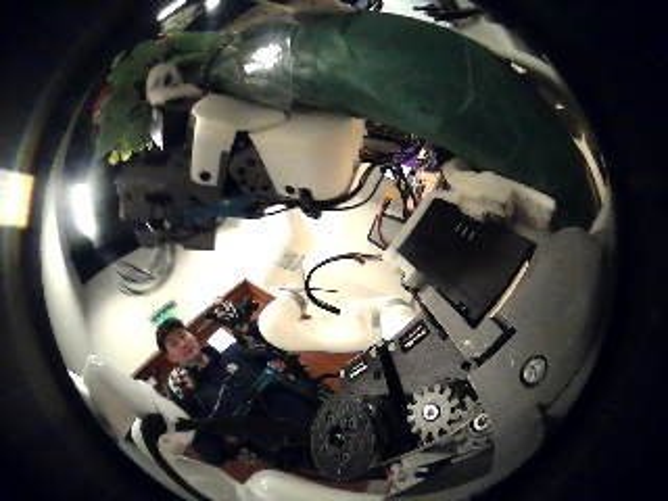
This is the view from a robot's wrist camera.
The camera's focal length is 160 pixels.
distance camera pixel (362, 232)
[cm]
I'd estimate 224.8 cm.
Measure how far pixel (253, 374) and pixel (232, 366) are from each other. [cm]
Roughly 10.2 cm.
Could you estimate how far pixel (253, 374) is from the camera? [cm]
Approximately 51.2 cm.
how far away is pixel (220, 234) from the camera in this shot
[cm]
The depth is 184.5 cm.
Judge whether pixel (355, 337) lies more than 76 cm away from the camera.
nope
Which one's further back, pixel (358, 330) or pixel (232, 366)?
I'd go with pixel (232, 366).
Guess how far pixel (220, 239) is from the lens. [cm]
Approximately 178.9 cm.
